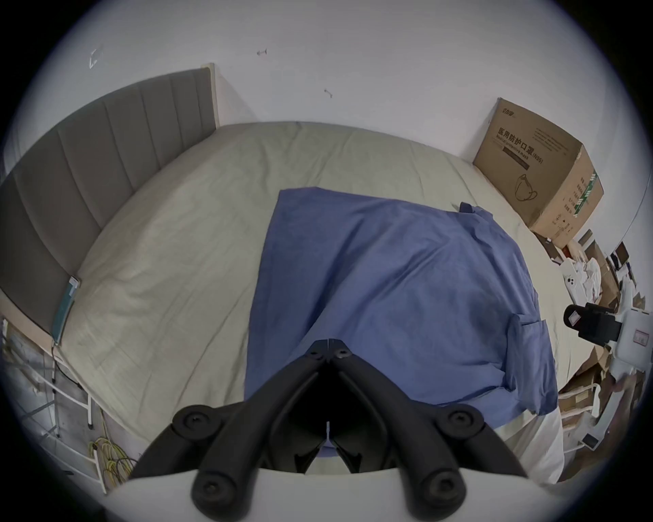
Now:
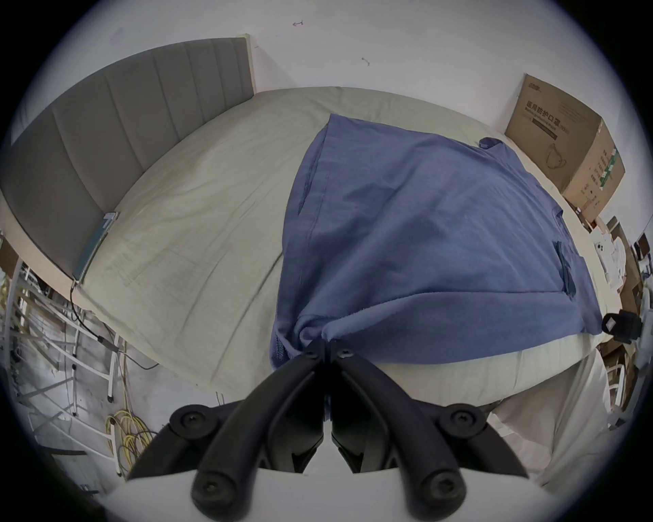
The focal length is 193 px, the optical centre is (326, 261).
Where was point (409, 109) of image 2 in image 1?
[364, 152]
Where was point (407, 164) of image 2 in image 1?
[324, 256]
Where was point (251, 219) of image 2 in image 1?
[173, 330]
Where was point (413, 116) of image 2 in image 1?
[364, 163]
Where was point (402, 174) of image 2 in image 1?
[313, 274]
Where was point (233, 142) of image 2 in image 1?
[171, 214]
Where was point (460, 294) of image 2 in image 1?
hidden
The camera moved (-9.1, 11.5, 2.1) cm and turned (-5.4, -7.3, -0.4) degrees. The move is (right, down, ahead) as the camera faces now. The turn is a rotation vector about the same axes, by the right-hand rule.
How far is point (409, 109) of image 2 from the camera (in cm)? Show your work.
In image 1: (364, 152)
Lens distortion: too large to triangulate
Estimated depth ≈ 50.2 cm
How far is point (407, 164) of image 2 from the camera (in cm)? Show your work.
In image 1: (324, 256)
Lens distortion: too large to triangulate
Estimated depth ≈ 25.6 cm
